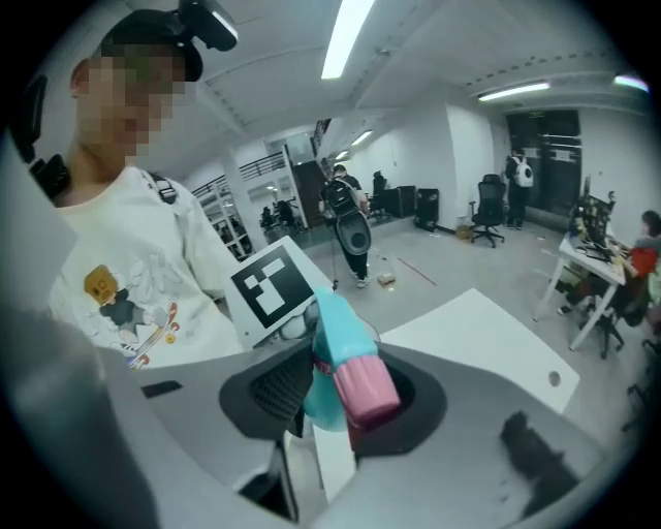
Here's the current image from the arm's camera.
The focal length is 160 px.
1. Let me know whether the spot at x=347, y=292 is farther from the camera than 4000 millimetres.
nope
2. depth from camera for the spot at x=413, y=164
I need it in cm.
291.1 centimetres
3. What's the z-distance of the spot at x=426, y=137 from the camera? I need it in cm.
230.1 centimetres
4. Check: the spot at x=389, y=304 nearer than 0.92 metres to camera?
nope
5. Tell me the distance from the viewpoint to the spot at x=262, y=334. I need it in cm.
11.3 centimetres
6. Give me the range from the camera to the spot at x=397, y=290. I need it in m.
1.870 metres
